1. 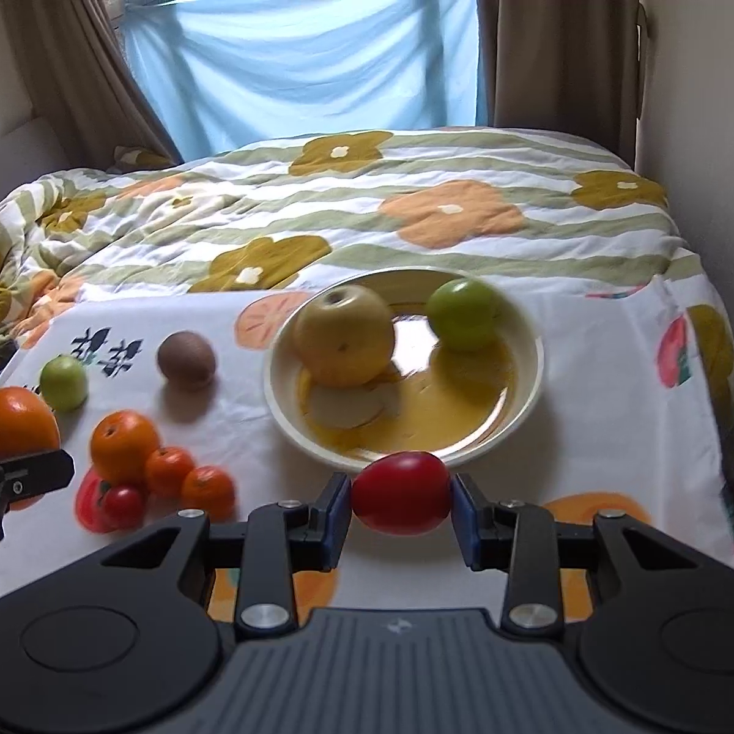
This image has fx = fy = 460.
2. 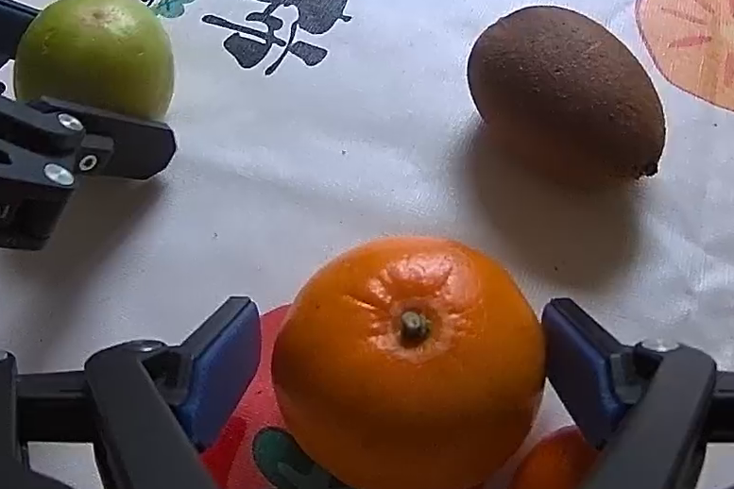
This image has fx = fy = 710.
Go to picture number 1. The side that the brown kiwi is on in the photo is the left.
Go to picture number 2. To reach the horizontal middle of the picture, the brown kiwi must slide left.
